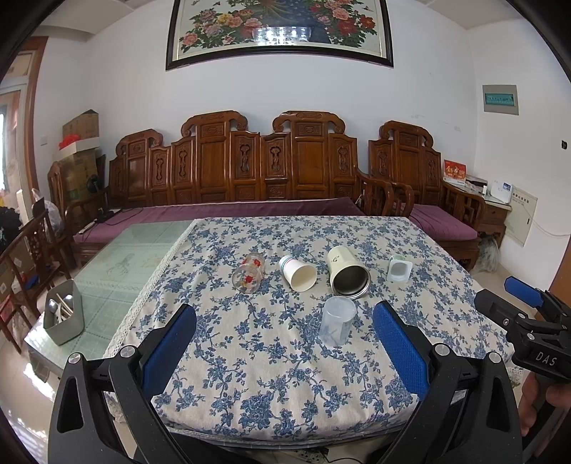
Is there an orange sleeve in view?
no
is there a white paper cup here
yes
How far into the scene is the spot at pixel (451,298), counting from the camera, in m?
about 0.447 m
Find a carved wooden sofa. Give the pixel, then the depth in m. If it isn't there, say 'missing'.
(250,171), 1.493 m
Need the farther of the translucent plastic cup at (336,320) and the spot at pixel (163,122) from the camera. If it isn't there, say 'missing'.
the spot at pixel (163,122)
